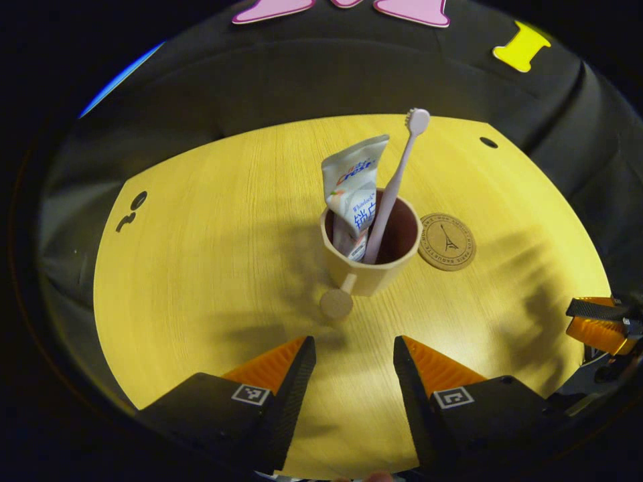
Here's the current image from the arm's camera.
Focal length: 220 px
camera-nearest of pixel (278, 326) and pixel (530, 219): pixel (278, 326)
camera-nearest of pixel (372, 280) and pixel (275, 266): pixel (372, 280)
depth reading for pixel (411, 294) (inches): 8.5
